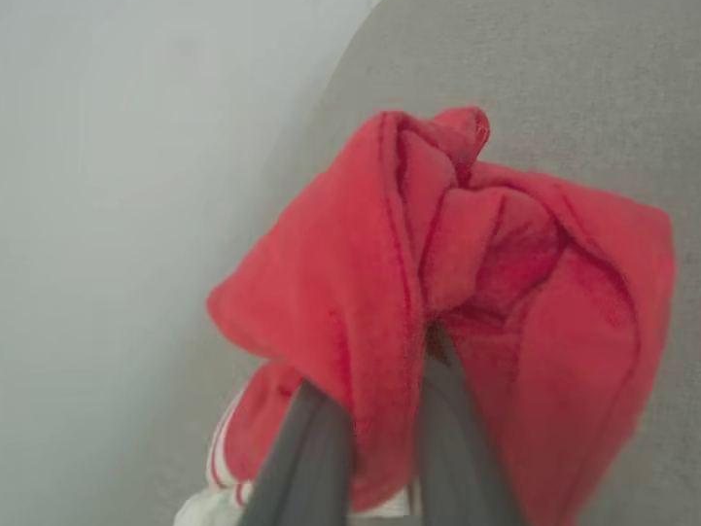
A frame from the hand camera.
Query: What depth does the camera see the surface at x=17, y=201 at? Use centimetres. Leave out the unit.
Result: 37.4
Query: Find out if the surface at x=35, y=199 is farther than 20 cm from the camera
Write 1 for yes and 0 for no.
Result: 1
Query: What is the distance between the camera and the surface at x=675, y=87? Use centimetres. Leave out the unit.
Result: 30.8
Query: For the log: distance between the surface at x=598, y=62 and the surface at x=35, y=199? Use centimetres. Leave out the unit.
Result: 44.5
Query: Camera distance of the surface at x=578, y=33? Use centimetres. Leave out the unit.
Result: 37.3
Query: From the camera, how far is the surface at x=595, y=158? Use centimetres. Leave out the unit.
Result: 30.3
